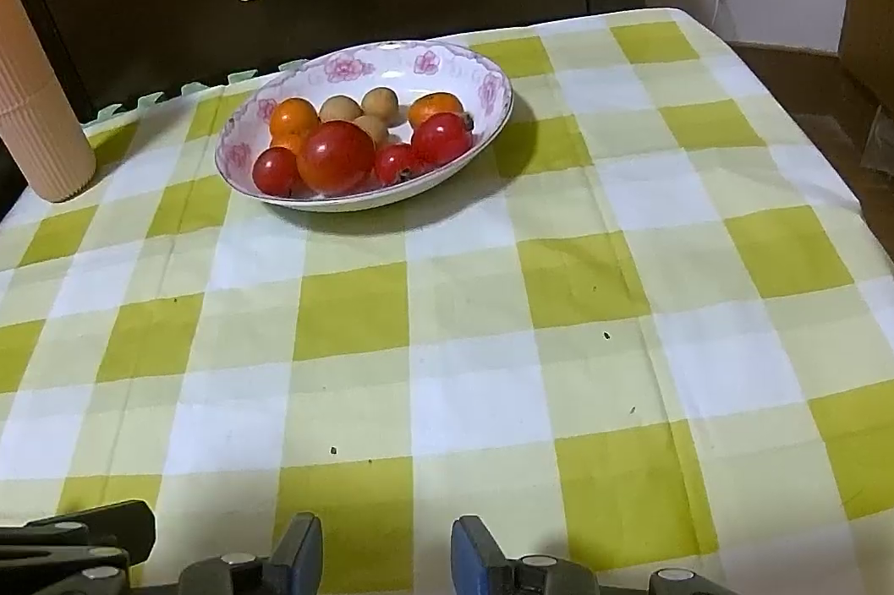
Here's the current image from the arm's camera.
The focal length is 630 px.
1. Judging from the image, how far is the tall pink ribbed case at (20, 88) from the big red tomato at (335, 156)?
I'd say 23.7 centimetres.
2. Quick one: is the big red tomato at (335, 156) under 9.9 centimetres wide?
yes
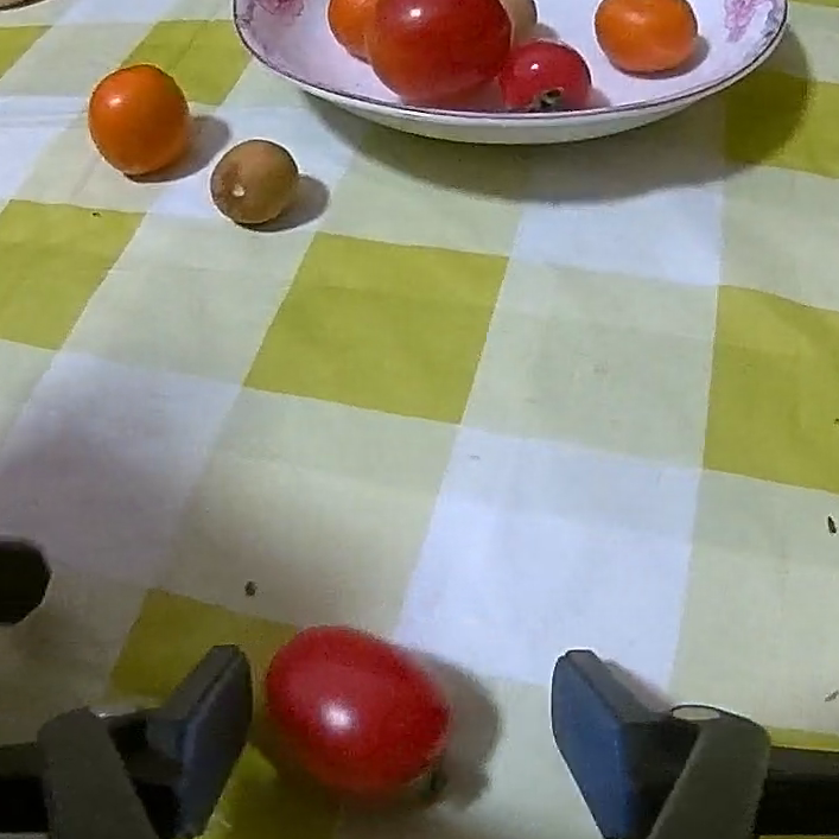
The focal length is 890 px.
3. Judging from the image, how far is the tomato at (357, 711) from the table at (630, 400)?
I'd say 10.8 centimetres.
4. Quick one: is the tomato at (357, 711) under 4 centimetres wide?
yes
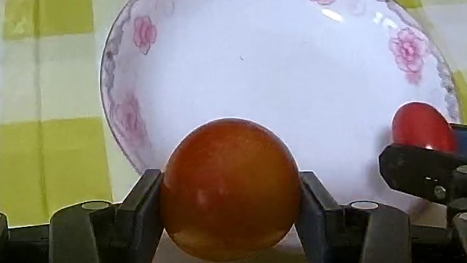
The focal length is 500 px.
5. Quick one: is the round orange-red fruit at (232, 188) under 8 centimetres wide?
yes
